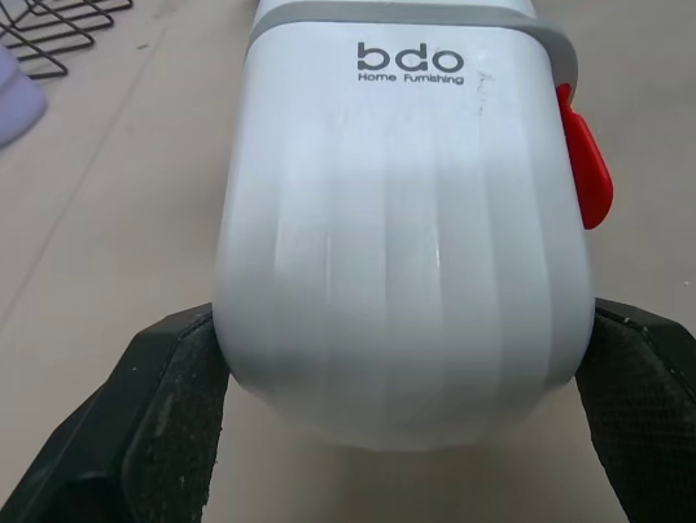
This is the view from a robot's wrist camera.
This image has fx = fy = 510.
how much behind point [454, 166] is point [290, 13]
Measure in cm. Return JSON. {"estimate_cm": 2.4}
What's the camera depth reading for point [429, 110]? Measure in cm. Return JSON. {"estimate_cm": 8.9}
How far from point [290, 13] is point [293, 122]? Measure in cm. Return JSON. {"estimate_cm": 3.1}
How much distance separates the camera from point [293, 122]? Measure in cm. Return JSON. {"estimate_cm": 9.1}
